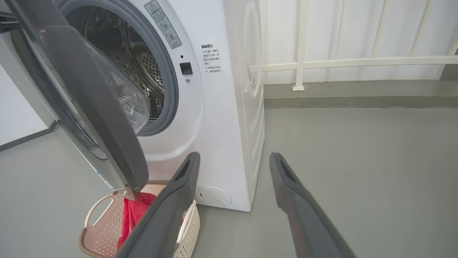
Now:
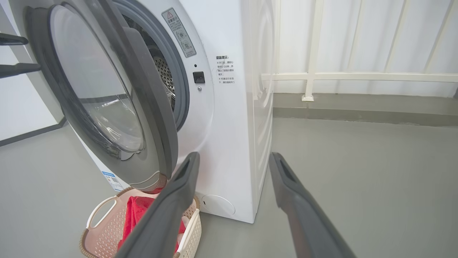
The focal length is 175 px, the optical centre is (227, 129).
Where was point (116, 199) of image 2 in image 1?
[112, 197]
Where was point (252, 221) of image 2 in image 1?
[248, 209]
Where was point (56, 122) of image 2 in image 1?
[47, 126]
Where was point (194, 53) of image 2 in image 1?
[179, 44]
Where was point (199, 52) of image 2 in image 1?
[184, 42]
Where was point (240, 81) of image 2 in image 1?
[227, 69]
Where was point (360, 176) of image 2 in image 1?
[352, 160]
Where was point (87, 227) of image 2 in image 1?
[85, 226]
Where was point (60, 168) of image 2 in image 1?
[54, 173]
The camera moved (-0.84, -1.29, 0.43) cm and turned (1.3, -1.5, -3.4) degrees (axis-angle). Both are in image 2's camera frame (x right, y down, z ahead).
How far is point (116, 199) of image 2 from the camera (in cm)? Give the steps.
Match in image 1: (112, 197)
Lens distortion: small
Corrected for the turn = (112, 197) rotated by (-1.3, 1.5, 3.4) degrees = (114, 194)
Parallax in y = 194 - 199 = -5 px, too small to triangulate
Depth ~ 50.2 cm
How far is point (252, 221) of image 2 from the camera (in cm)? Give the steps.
Match in image 1: (248, 209)
Lens distortion: small
Corrected for the turn = (248, 209) rotated by (-1.3, 1.5, 3.4) degrees = (248, 215)
Parallax in y = 215 - 221 = -6 px, too small to triangulate
Depth ~ 47.9 cm
